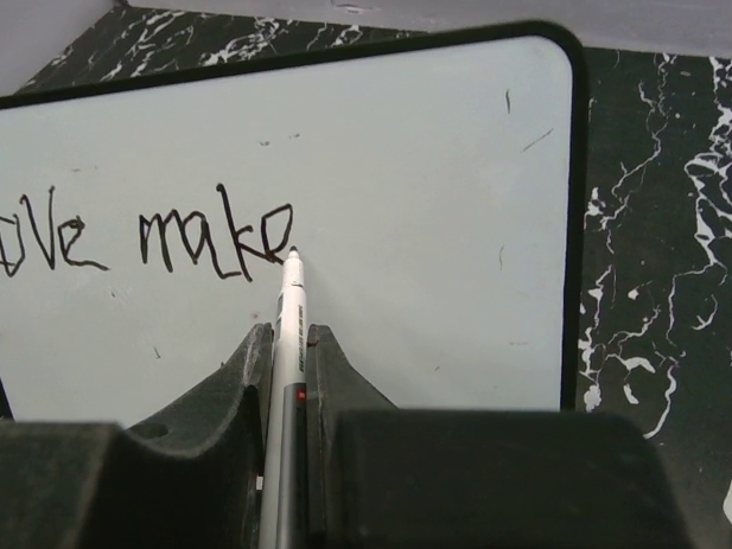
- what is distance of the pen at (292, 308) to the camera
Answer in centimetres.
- In this image, the depth of the pen at (292, 308) is roughly 16.2cm.
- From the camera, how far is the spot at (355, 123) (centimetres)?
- In camera coordinates, the spot at (355, 123) has a depth of 19.8cm.
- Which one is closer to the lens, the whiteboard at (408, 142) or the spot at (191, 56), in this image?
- Comparing the whiteboard at (408, 142) and the spot at (191, 56), the smaller distance from the camera belongs to the whiteboard at (408, 142).
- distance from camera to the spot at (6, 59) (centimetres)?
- The camera is separated from the spot at (6, 59) by 61.4cm.
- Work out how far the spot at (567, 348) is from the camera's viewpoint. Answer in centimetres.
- Measured from the camera, the spot at (567, 348) is 21.6cm away.
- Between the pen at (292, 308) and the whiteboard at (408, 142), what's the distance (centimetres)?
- From the pen at (292, 308) to the whiteboard at (408, 142) it is 8.0cm.
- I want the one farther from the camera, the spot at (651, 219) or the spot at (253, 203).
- Of the spot at (651, 219) and the spot at (253, 203), the camera is farther from the spot at (651, 219).
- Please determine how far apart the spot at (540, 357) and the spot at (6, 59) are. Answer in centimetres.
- distance from the spot at (540, 357) to the spot at (6, 59) is roughly 73.2cm
